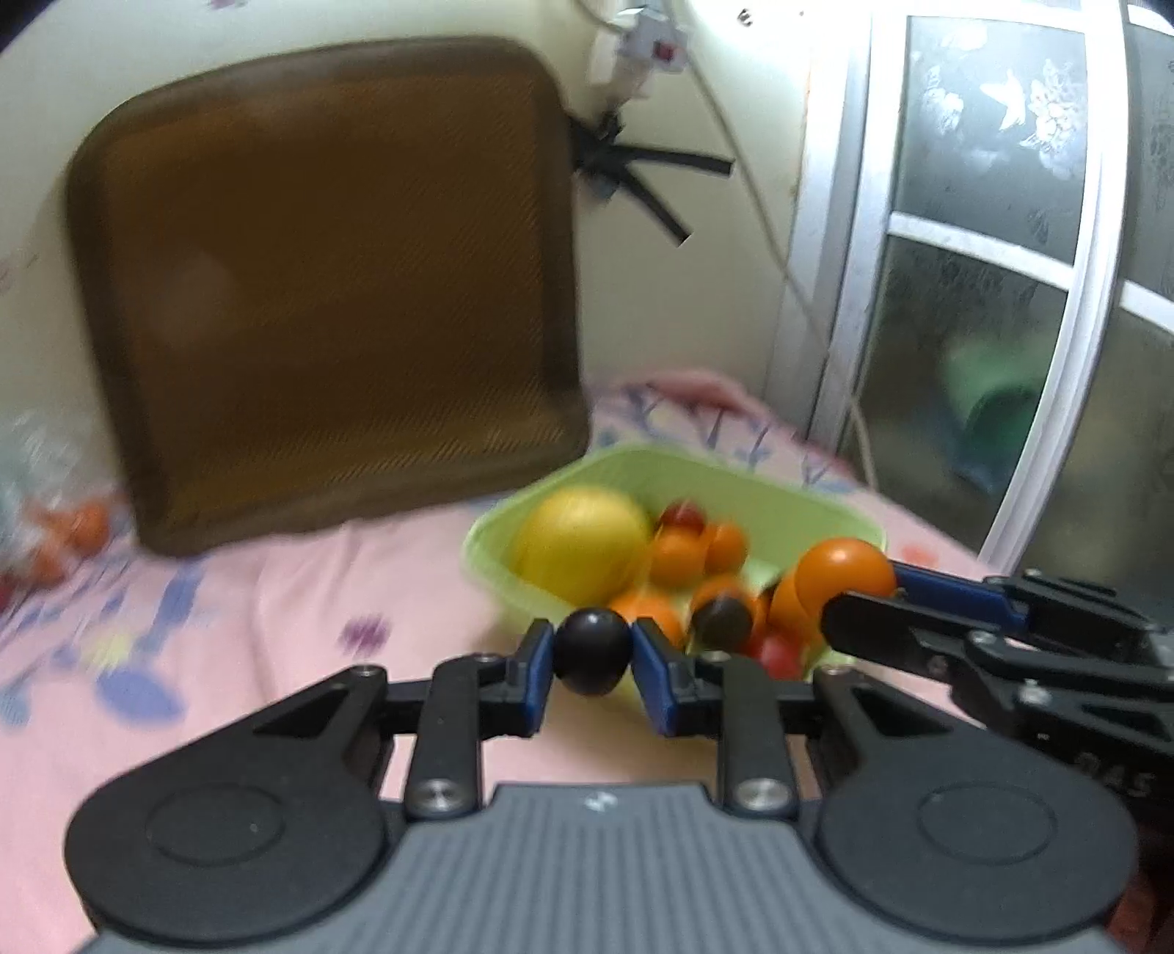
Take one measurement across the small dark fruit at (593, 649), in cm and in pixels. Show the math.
Real size ≈ 2.4 cm
Edge pixels: (593, 609), (593, 696)
Size in pixels = 696 - 609 = 87 px
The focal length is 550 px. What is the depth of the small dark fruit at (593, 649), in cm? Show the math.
Distance = focal length * real size / size in pixels = 550 * 2.4 / 87 = 15.2 cm
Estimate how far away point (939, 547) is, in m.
0.347
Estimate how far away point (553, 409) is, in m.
0.443
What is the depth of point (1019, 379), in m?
0.385
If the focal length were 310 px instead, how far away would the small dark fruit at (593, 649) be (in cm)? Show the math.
Distance = focal length * real size / size in pixels = 310 * 2.4 / 87 = 8.6 cm
